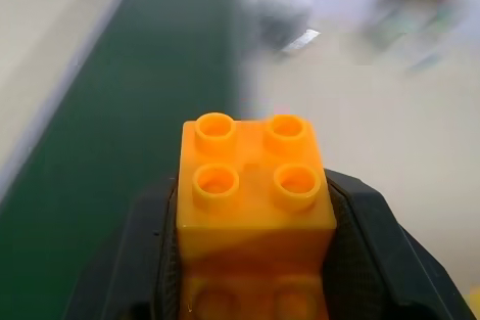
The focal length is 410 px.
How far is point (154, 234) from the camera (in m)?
0.067
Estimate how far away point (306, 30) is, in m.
0.484
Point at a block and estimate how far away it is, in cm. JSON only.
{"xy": [255, 248], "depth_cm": 7.6}
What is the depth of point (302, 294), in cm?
8.0
